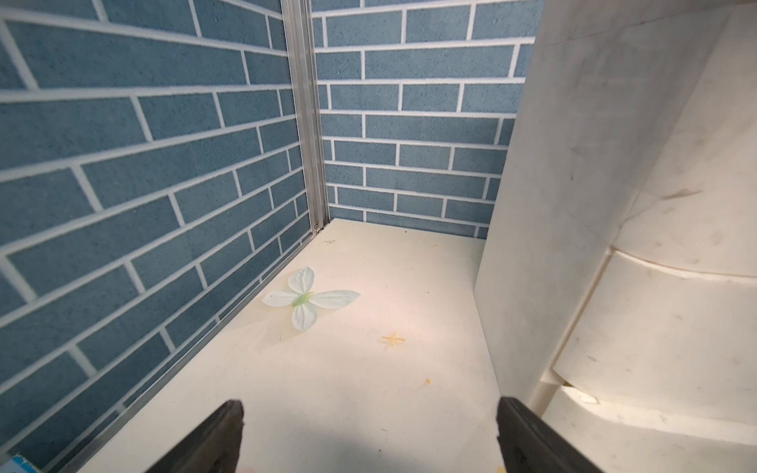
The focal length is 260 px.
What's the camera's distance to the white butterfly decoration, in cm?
I'd estimate 33.9 centimetres.
